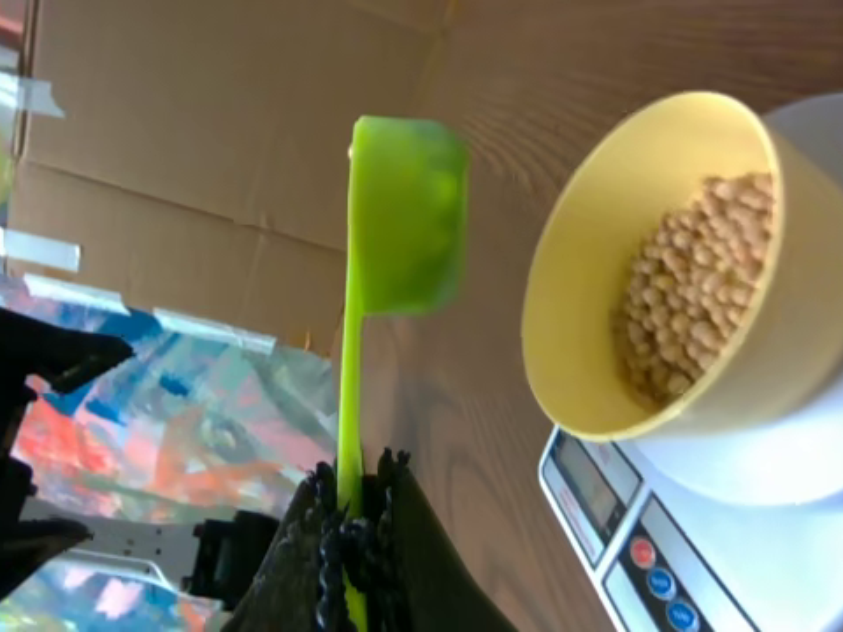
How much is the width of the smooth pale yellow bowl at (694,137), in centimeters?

11.5cm

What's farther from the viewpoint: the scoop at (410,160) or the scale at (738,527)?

the scale

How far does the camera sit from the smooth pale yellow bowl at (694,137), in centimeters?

19.9cm

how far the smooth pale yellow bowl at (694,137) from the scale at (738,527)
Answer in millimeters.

136mm

